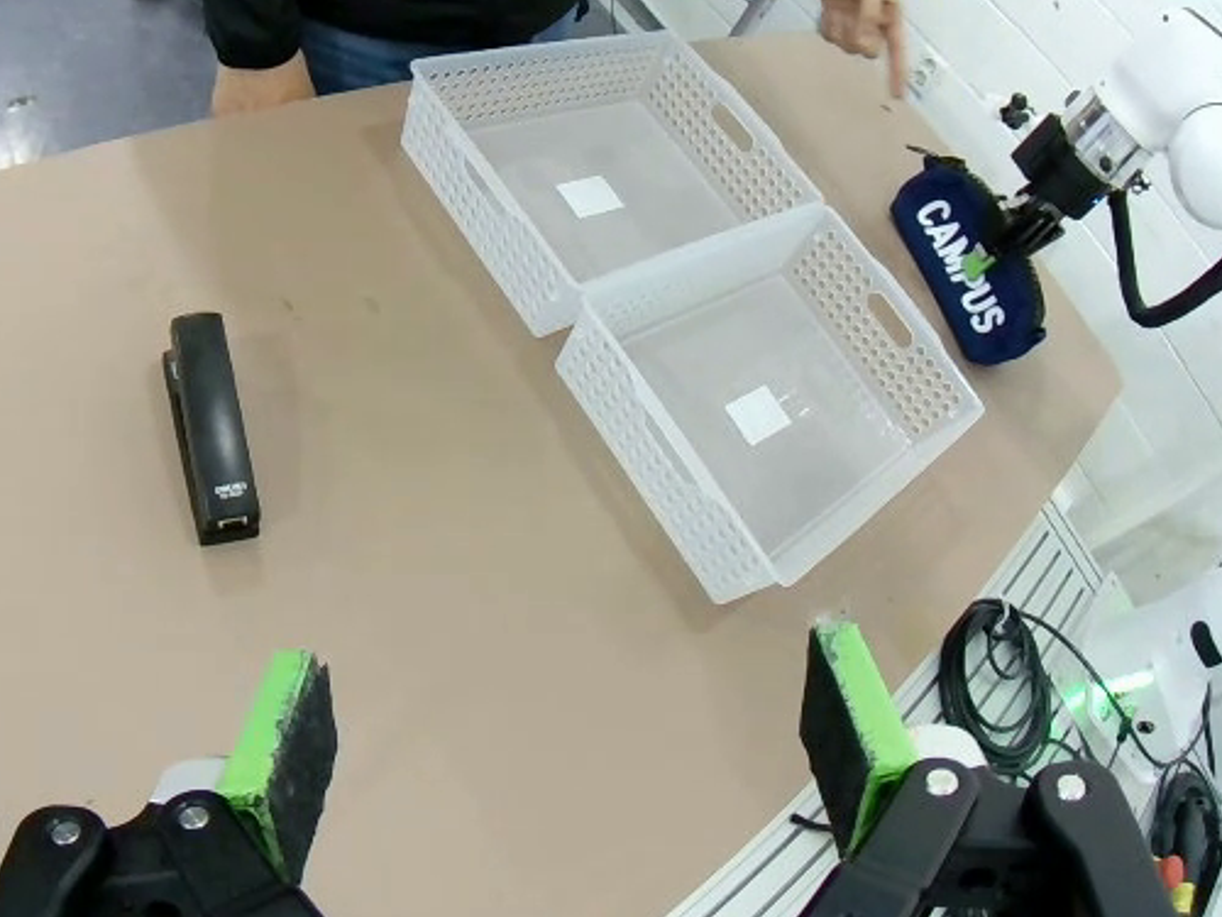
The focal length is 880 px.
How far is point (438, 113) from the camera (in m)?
0.573
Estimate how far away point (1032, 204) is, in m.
0.680
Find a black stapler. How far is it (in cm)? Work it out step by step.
Location: (211, 424)
Endpoints: (187, 313), (232, 541)
Apparent size = √((232 − 187)² + (541 − 313)²) = 232 px
Physical size ≈ 12.1 cm
Distance = focal length × physical size ÷ apparent size = 880 × 12.1 ÷ 232 = 45.9 cm
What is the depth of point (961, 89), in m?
1.961
